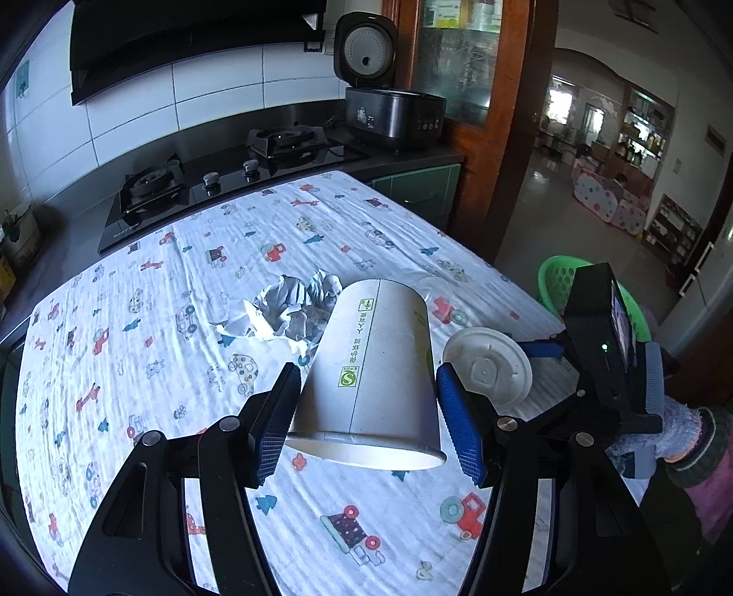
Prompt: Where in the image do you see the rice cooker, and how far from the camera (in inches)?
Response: x=393, y=114, 27 in

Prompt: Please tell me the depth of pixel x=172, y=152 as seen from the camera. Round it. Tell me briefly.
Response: 28 in or so.

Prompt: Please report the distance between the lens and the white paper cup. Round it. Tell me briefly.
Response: Roughly 4 in.

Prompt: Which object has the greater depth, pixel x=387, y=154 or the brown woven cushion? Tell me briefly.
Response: There isn't a brown woven cushion in this view.

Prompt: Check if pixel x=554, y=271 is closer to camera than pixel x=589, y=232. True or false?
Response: True

